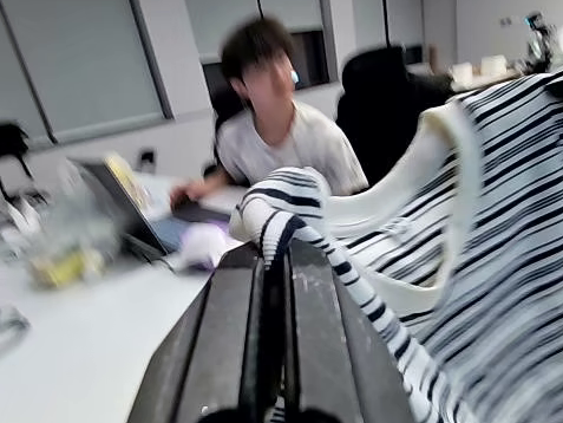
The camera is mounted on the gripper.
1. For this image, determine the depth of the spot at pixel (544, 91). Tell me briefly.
About 19.8cm from the camera.
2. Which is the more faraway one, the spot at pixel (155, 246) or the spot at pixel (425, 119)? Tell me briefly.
The spot at pixel (155, 246), I'd say.
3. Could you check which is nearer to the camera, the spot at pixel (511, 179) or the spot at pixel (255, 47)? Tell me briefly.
Going with the spot at pixel (511, 179).
